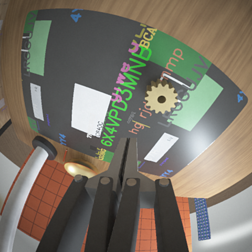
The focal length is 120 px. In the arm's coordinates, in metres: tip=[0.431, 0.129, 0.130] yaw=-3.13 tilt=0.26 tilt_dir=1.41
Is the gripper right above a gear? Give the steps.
Gear: at (161, 100)
Where the gripper would land: (137, 98)
Gap right in the image ~ 0.034 m
Gap up in the image ~ 0.004 m
Image right, in the arm's axes = (cos(yaw), sin(yaw)) = (cos(-3.13), sin(-3.13)) = (-1.000, -0.012)
Image up, in the arm's axes = (-sin(yaw), cos(yaw)) = (0.012, -1.000)
Move = gap right * image right + gap up * image up = 0.034 * (-1.000, -0.012) + 0.004 * (0.012, -1.000) = (-0.034, -0.004) m
Target = tip + move = (0.431, 0.129) + (-0.034, -0.004) = (0.397, 0.125) m
Length of the move = sqrt((-0.034)**2 + (-0.004)**2) = 0.034 m
Lined up (within 0.02 m)? 0.034 >= 0.02, so no
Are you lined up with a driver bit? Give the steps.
Driver bit: at (65, 155)
Where the gripper would land: (137, 98)
Gap right in the image ~ -0.208 m
Gap up in the image ~ -0.157 m
Image right, in the arm's axes = (cos(yaw), sin(yaw)) = (cos(-3.13), sin(-3.13)) = (-1.000, -0.012)
Image up, in the arm's axes = (-sin(yaw), cos(yaw)) = (0.012, -1.000)
Move = gap right * image right + gap up * image up = -0.208 * (-1.000, -0.012) + (-0.157) * (0.012, -1.000) = (0.206, 0.159) m
Target = tip + move = (0.431, 0.129) + (0.206, 0.159) = (0.637, 0.288) m
Length of the move = sqrt(0.206**2 + 0.159**2) = 0.260 m
Lined up (within 0.02 m)? 0.260 >= 0.02, so no
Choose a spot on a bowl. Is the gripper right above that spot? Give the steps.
Bowl: at (80, 169)
Where the gripper would land: (137, 98)
Gap right in the image ~ -0.186 m
Gap up in the image ~ -0.223 m
Image right, in the arm's axes = (cos(yaw), sin(yaw)) = (cos(-3.13), sin(-3.13)) = (-1.000, -0.012)
Image up, in the arm's axes = (-sin(yaw), cos(yaw)) = (0.012, -1.000)
Move = gap right * image right + gap up * image up = -0.186 * (-1.000, -0.012) + (-0.223) * (0.012, -1.000) = (0.183, 0.225) m
Target = tip + move = (0.431, 0.129) + (0.183, 0.225) = (0.614, 0.354) m
Length of the move = sqrt(0.183**2 + 0.225**2) = 0.290 m
Lined up (within 0.02 m)? 0.290 >= 0.02, so no
